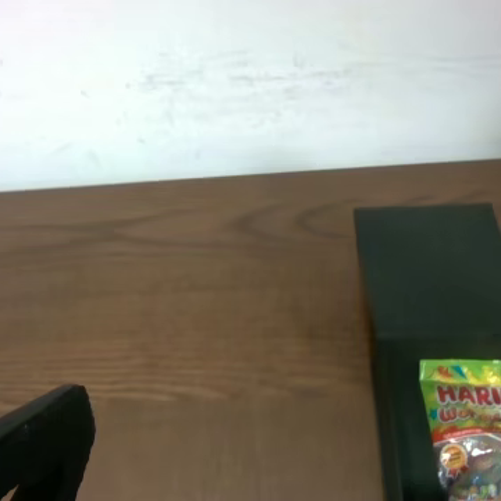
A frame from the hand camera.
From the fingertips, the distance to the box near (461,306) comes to 44.3 centimetres.
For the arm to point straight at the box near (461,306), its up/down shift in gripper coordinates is 20.2 centimetres down.
